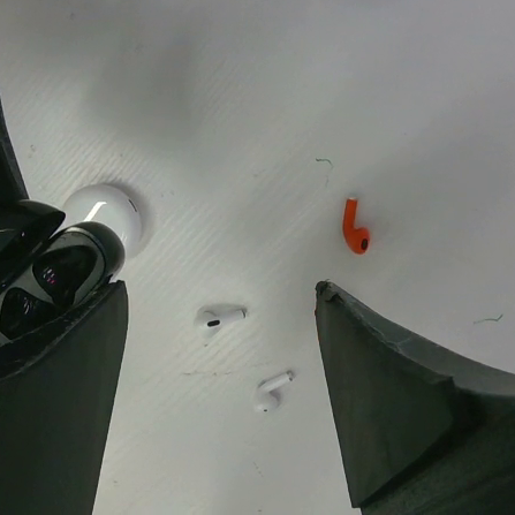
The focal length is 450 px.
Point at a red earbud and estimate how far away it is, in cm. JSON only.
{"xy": [349, 228], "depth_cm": 25.8}
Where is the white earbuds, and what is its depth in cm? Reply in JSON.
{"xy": [221, 318], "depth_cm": 28.0}
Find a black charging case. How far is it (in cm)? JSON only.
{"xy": [48, 279], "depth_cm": 12.6}
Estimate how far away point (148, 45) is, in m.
0.255
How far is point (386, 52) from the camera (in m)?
0.240
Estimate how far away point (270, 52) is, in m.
0.248
